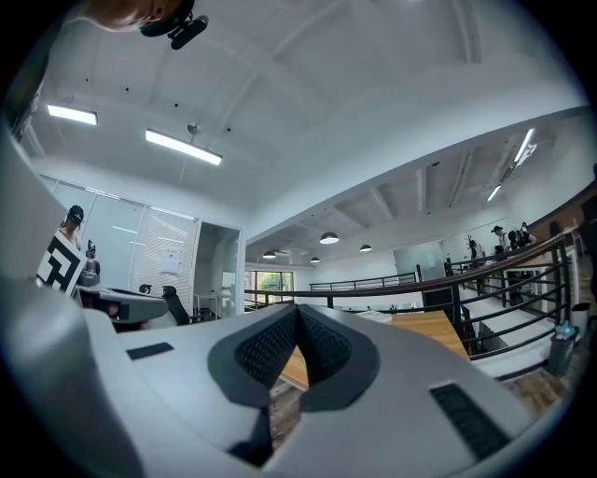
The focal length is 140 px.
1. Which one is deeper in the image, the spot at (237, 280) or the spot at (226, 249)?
spot at (226, 249)
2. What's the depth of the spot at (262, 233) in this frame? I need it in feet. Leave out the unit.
9.7
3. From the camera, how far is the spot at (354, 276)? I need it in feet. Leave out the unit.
24.1
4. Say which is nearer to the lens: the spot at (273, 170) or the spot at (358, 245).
spot at (273, 170)
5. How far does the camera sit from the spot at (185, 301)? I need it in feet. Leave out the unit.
6.6
